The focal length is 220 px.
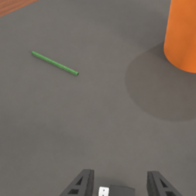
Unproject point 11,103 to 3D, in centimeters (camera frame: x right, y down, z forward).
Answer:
(-7.7, 0.5, 20.5)

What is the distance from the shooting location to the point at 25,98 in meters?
0.208

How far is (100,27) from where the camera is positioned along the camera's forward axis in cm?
26.3

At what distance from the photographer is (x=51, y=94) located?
0.210 meters

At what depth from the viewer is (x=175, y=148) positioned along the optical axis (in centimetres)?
18.1

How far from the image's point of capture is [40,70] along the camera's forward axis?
0.741ft

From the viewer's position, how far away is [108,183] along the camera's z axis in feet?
0.549

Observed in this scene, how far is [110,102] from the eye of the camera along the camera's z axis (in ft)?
0.673

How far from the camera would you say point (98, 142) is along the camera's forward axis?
0.605 ft
